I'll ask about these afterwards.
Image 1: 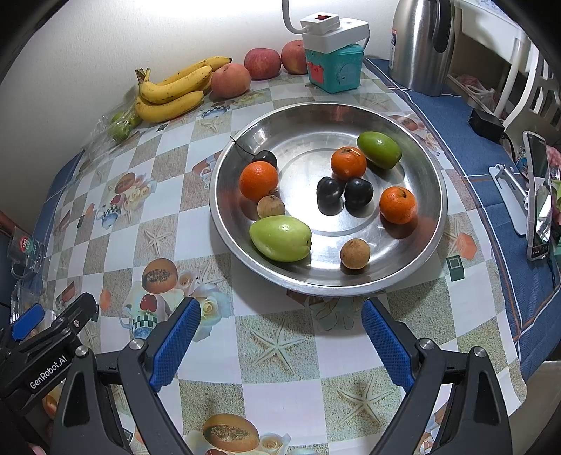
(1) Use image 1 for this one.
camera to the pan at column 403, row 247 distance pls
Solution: 17.3 centimetres
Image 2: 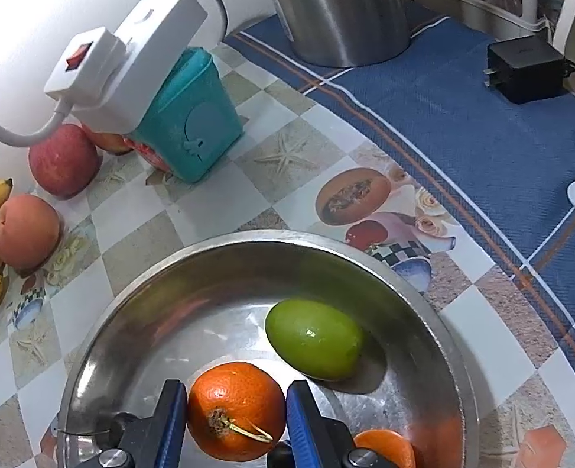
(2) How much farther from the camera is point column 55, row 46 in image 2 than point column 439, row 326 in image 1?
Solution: 15.8 centimetres
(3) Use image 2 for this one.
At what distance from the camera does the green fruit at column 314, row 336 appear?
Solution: 16.8 centimetres
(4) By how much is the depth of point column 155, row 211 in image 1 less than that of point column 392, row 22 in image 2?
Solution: 4.3 centimetres
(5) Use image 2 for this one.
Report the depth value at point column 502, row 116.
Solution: 24.8 centimetres
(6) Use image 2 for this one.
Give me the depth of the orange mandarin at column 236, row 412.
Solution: 10.5 centimetres
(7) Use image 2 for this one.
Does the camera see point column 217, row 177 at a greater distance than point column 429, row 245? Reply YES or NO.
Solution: YES
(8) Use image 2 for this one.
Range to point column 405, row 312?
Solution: 16.7 centimetres
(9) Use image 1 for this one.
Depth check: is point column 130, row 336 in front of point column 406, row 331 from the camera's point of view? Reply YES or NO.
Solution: NO
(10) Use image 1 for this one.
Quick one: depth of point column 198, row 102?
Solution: 32.4 centimetres
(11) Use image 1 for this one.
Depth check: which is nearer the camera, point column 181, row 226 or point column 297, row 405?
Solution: point column 297, row 405
